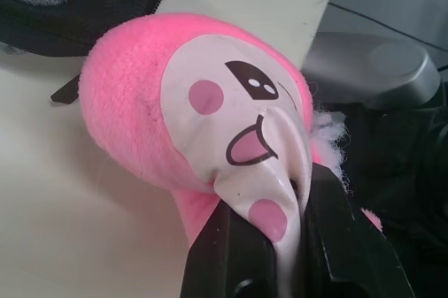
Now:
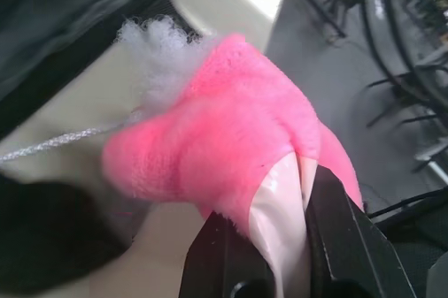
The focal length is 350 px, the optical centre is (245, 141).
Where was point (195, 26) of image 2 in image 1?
out of view
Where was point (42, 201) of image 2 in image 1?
out of view
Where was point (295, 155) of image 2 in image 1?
moved
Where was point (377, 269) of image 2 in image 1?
on the gripper
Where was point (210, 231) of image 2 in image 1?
on the gripper
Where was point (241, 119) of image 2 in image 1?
moved
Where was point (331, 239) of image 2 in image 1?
on the gripper
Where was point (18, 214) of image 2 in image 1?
out of view
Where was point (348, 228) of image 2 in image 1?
on the gripper
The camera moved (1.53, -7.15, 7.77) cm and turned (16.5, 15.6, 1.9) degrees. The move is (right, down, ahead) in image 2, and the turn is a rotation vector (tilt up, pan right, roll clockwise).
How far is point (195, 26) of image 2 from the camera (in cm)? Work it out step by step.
Same point in image 1: out of view, so can't triangulate
Depth ~ 21.3 cm
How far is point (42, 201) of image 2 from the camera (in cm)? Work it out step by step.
Same point in image 1: out of view, so can't triangulate
Depth ~ 10.9 cm
